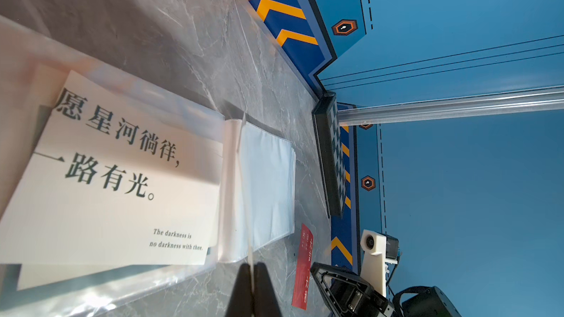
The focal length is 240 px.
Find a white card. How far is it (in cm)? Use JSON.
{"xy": [81, 216], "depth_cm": 13.2}
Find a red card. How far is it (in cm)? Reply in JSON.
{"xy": [303, 276], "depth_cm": 49.0}
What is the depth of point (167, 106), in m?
0.19
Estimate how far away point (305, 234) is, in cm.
51.9
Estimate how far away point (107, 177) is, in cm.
14.6
